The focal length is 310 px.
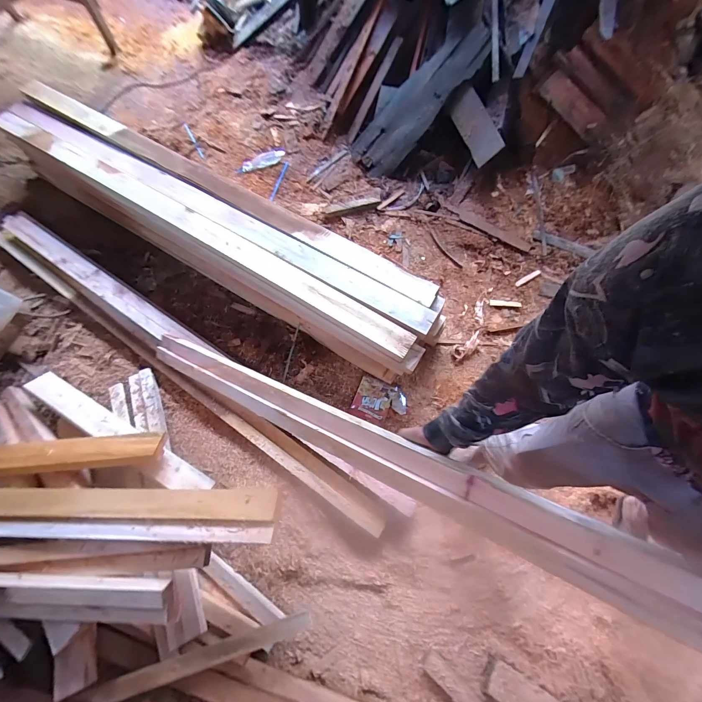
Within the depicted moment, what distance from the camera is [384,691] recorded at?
899 millimetres

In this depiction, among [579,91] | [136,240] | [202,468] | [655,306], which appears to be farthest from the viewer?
[136,240]

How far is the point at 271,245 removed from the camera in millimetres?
1149

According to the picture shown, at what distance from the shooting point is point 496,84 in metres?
1.360

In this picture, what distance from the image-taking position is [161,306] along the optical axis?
1.402 m

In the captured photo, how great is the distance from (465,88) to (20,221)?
2207mm

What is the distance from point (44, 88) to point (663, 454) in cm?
259.8

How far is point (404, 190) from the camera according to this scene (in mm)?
1572

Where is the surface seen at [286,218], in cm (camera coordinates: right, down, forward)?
(-24.2, -48.9, 116.9)

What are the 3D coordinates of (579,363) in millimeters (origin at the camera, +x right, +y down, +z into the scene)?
(216, 12, 297)

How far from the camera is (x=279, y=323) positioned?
52.12 inches

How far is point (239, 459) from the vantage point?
110.1 cm

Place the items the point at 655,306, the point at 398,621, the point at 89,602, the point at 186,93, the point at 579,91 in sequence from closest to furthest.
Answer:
the point at 655,306
the point at 89,602
the point at 398,621
the point at 579,91
the point at 186,93

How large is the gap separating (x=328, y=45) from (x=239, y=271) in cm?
147.2

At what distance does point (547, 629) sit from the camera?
95.3 centimetres

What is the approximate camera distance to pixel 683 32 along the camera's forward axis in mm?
1321

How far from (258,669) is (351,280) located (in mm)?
1180

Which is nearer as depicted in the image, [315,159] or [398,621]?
[398,621]

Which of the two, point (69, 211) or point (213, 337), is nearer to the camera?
point (213, 337)

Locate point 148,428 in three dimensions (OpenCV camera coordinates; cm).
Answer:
(-73.2, 28.3, 113.3)

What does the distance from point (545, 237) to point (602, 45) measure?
68.6 centimetres

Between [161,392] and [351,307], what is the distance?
84.7 centimetres

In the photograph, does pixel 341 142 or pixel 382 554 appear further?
pixel 341 142
